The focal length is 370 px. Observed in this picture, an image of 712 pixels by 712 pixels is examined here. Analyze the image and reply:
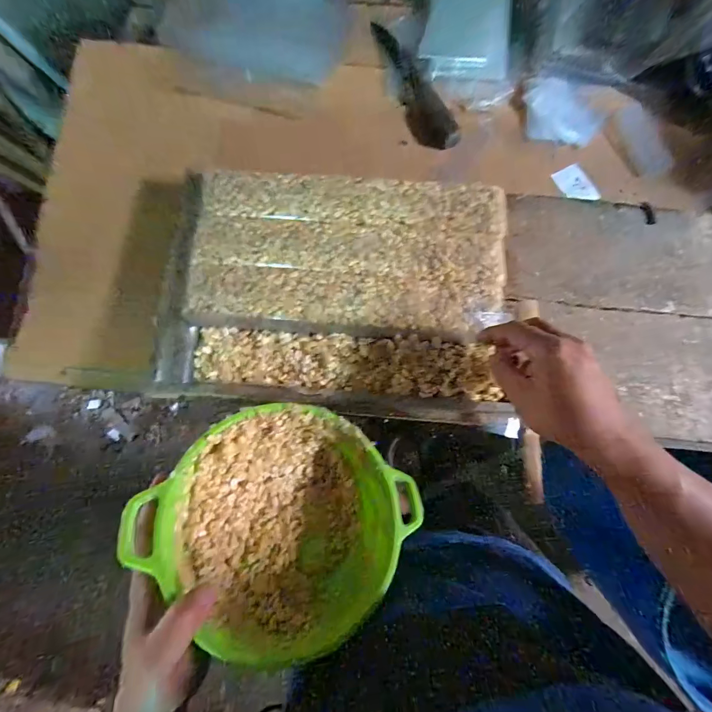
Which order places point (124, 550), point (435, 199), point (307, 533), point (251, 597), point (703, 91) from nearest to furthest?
1. point (124, 550)
2. point (251, 597)
3. point (307, 533)
4. point (435, 199)
5. point (703, 91)

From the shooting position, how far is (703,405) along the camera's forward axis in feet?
1.479

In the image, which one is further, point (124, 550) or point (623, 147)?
point (623, 147)

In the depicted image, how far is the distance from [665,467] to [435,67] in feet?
1.940

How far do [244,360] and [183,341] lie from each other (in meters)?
0.073

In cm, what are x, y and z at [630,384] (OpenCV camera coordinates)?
(33.8, 3.5, 45.5)

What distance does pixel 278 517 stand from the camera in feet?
1.293

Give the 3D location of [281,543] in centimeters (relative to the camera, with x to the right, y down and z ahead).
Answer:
(-7.7, 19.4, 38.3)

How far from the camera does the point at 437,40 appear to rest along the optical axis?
558 mm

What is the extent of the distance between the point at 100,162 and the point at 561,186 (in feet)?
2.247

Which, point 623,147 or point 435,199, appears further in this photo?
point 623,147

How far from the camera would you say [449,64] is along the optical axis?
550 mm

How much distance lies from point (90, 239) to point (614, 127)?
796mm

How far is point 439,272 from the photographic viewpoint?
0.437 meters

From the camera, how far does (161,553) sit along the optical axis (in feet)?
0.935

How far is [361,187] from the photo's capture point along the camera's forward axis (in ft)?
1.486

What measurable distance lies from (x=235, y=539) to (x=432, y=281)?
13.80 inches

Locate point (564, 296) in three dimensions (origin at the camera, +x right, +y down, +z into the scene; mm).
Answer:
(267, -77, 473)

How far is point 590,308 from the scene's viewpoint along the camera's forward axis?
0.470 metres

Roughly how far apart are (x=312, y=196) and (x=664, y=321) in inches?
18.50

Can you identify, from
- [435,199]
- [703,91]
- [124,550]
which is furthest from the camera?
[703,91]

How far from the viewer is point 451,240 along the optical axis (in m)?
0.443
